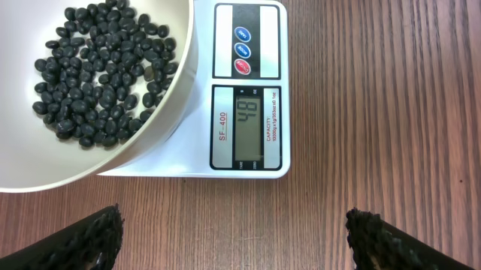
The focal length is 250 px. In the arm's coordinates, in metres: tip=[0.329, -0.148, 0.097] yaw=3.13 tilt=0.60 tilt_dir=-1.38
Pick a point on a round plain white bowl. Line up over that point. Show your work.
Round plain white bowl: at (43, 162)
Where the gripper would land: (257, 194)
Gap right in the picture ≈ -0.136 m
Gap up in the picture ≈ 0.023 m
Picture right, in the arm's axes = (cos(yaw), sin(yaw)) = (cos(3.13), sin(3.13)) = (-1.000, 0.012)
Picture up, in the arm's axes = (-sin(yaw), cos(yaw)) = (-0.012, -1.000)
Move = gap right × picture right + gap up × picture up = -0.136 × (-1.000, 0.012) + 0.023 × (-0.012, -1.000) = (0.136, -0.025) m
Target = tip + move = (0.329, -0.148) + (0.136, -0.025) = (0.465, -0.173) m
Distance to move = √(0.136² + (-0.025)²) = 0.138 m
Lined up already (within 0.02 m)? 0.138 ≥ 0.02, so no
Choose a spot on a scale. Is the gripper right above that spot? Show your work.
Scale: at (228, 142)
Where the gripper would land: (257, 194)
Gap right in the picture ≈ -0.021 m
Gap up in the picture ≈ 0.041 m
Picture right, in the arm's axes = (cos(yaw), sin(yaw)) = (cos(3.13), sin(3.13)) = (-1.000, 0.012)
Picture up, in the arm's axes = (-sin(yaw), cos(yaw)) = (-0.012, -1.000)
Move = gap right × picture right + gap up × picture up = -0.021 × (-1.000, 0.012) + 0.041 × (-0.012, -1.000) = (0.021, -0.041) m
Target = tip + move = (0.329, -0.148) + (0.021, -0.041) = (0.350, -0.189) m
Distance to move = √(0.021² + (-0.041)²) = 0.046 m
Lined up (within 0.02 m)? 0.046 ≥ 0.02, so no
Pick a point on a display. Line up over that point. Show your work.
Display: at (248, 103)
Where the gripper would land: (257, 194)
Gap right in the picture ≈ -0.007 m
Gap up in the picture ≈ 0.073 m
Picture right, in the arm's axes = (cos(yaw), sin(yaw)) = (cos(3.13), sin(3.13)) = (-1.000, 0.012)
Picture up, in the arm's axes = (-sin(yaw), cos(yaw)) = (-0.012, -1.000)
Move = gap right × picture right + gap up × picture up = -0.007 × (-1.000, 0.012) + 0.073 × (-0.012, -1.000) = (0.006, -0.073) m
Target = tip + move = (0.329, -0.148) + (0.006, -0.073) = (0.335, -0.221) m
Distance to move = √(0.006² + (-0.073)²) = 0.073 m
Lined up already (within 0.02 m)? 0.073 ≥ 0.02, so no
